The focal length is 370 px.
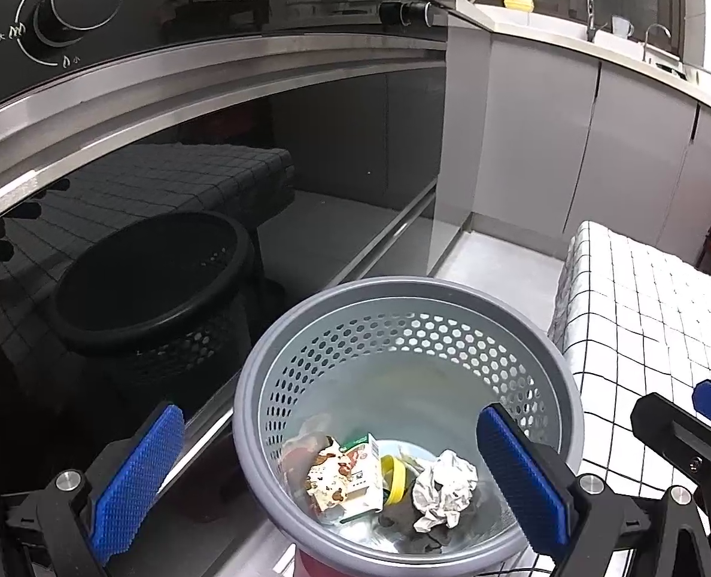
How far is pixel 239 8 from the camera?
19.2 centimetres

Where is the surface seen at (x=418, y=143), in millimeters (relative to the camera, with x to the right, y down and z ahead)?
(110, -247, 585)

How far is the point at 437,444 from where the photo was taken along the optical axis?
1.382ft

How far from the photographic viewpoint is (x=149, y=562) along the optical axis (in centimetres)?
27.0

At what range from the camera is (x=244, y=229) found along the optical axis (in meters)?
0.300

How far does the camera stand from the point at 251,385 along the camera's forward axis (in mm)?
244

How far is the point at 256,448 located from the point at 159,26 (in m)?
0.267

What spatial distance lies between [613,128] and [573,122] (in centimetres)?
13.5

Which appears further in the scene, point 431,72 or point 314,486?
point 431,72

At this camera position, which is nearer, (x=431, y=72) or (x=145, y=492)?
(x=145, y=492)

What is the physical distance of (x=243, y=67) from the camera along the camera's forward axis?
227 millimetres

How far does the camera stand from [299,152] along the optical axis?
32.6cm

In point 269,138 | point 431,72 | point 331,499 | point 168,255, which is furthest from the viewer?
point 431,72

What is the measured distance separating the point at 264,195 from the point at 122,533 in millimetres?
287

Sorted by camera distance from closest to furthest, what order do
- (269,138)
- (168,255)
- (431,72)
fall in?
1. (168,255)
2. (269,138)
3. (431,72)

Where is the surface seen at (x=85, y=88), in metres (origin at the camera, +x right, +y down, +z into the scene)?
(-0.135, -0.105, 0.128)

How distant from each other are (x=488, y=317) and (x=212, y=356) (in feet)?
0.843

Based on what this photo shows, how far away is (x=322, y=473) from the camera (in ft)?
1.165

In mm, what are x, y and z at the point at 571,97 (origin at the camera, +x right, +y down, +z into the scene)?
(661, -577, 856)

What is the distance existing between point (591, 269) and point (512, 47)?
0.857 metres

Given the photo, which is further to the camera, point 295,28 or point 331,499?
point 331,499

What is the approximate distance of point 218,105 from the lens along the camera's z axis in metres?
0.218

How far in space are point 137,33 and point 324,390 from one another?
0.349m
